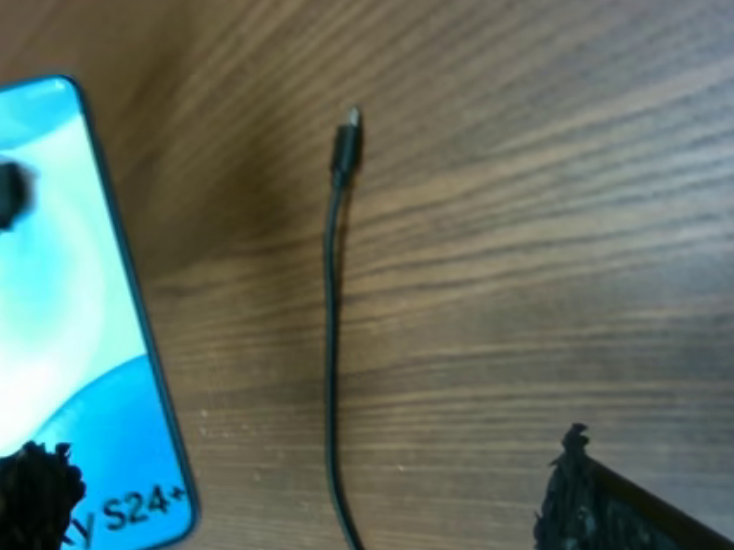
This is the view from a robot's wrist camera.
Say the depth of point (x=545, y=375).
20.9 centimetres.
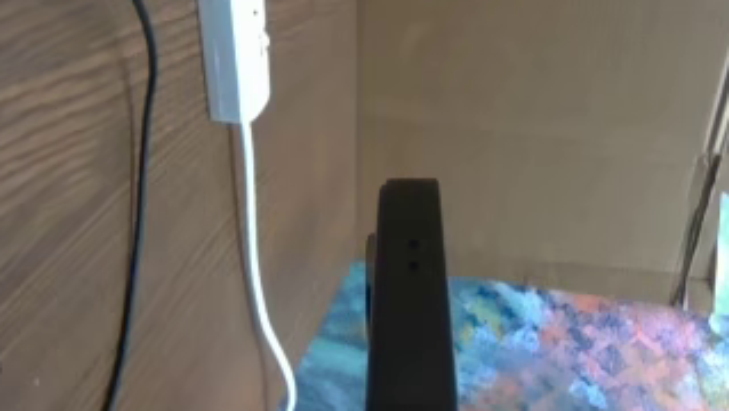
Say the depth of point (x=469, y=352).
103.8 centimetres.
